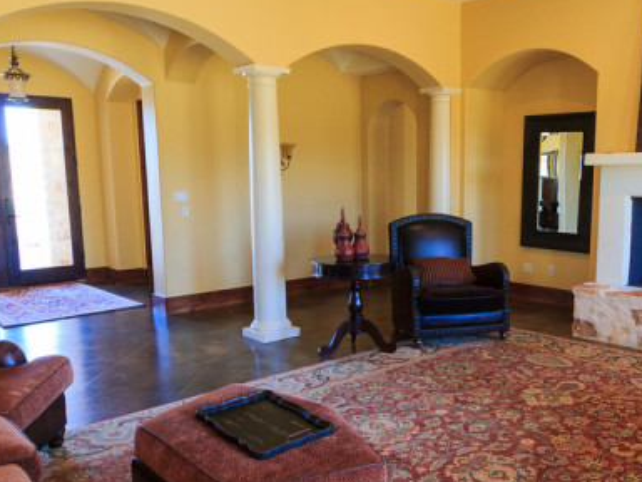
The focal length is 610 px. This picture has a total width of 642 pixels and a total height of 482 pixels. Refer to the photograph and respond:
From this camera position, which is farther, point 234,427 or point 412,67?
point 412,67

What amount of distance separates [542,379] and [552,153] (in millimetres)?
3329

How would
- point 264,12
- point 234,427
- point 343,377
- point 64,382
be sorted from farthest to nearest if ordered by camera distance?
1. point 264,12
2. point 343,377
3. point 64,382
4. point 234,427

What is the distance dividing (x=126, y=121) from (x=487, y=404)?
22.7 ft

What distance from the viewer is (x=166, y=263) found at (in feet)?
23.6

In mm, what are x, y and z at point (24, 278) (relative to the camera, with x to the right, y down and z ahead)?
(-4014, 531, 8799)

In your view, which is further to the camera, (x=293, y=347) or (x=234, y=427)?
(x=293, y=347)

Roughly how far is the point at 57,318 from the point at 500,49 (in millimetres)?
5598

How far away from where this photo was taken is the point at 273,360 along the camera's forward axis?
16.7 feet

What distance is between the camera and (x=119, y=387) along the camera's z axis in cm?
460

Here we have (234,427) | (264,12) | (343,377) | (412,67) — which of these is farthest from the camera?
(412,67)

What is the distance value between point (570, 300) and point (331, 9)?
4.07 m

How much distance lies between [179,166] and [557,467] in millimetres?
5460

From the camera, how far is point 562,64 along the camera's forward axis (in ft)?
21.8

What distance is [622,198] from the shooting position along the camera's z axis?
5337mm

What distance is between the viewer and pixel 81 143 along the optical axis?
354 inches

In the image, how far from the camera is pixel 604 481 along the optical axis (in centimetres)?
286

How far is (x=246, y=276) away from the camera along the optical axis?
7841mm

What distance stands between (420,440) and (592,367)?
1.93 metres

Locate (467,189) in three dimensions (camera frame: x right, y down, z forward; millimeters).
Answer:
(1762, -600, 7086)

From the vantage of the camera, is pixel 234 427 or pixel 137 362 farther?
pixel 137 362

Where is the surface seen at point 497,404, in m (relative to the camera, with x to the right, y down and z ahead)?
(1.18, 1.08, 3.89)

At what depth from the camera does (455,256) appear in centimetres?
577
